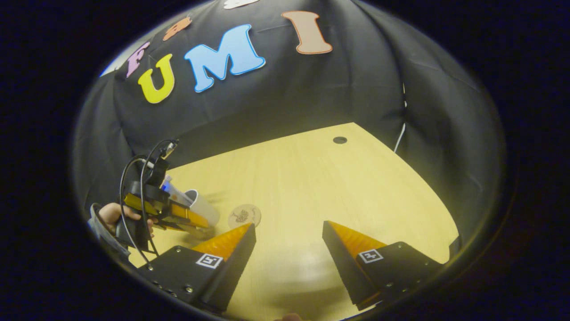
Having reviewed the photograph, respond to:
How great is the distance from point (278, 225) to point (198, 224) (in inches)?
6.89

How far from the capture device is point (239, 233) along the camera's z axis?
122 mm

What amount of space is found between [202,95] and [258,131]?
0.344 metres

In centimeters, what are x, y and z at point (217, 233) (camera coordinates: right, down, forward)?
(-17.6, 20.2, 30.2)

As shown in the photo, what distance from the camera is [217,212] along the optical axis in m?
0.349

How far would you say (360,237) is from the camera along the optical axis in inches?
3.98

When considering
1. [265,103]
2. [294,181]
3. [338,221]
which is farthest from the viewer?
[265,103]

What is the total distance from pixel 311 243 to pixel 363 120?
0.610 metres

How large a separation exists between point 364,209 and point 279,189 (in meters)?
0.233

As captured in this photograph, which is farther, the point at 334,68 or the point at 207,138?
the point at 207,138

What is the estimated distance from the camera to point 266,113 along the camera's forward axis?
585 mm

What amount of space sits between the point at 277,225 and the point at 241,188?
0.197 metres

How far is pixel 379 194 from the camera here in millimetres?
284

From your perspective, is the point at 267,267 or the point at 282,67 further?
the point at 282,67

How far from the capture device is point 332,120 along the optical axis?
0.612 meters

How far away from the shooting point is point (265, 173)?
47.4 cm

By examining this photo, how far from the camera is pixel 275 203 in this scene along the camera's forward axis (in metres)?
0.358

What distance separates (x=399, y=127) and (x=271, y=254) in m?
0.728

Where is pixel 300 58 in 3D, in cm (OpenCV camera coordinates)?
(6.3, -48.1, 41.9)

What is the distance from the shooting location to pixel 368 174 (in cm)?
34.6

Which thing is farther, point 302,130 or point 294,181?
point 302,130

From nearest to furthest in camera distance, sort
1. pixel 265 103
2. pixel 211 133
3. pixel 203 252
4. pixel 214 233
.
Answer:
pixel 203 252
pixel 214 233
pixel 265 103
pixel 211 133

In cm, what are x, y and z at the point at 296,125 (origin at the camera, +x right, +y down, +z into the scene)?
(5.1, -20.3, 62.7)
